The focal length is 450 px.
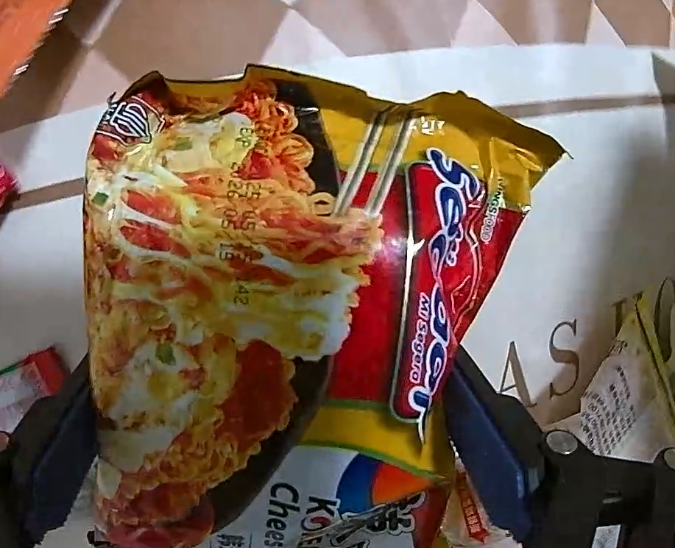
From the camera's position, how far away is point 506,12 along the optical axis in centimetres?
14.5

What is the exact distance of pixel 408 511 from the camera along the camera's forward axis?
9.7 centimetres

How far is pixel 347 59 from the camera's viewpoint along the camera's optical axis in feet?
0.454

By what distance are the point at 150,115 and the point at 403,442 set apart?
3.54 inches

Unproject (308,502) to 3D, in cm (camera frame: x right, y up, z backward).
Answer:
(-0.5, -5.3, -9.6)

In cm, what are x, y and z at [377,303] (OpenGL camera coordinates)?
(0.8, -0.6, -9.0)

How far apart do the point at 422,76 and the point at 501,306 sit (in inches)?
3.47

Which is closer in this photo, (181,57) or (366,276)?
(366,276)

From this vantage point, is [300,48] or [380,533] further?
[300,48]

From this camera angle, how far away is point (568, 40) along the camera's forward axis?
5.94 inches

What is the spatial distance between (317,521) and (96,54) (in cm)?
15.5

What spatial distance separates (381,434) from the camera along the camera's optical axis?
3.78 inches

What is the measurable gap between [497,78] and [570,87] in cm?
3.6

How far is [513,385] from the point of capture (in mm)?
171

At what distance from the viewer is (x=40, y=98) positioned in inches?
4.79

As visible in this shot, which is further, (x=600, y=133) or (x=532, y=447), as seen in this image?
(x=600, y=133)

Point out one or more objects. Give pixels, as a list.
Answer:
- noodle packet (242,285)

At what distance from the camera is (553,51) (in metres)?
0.151
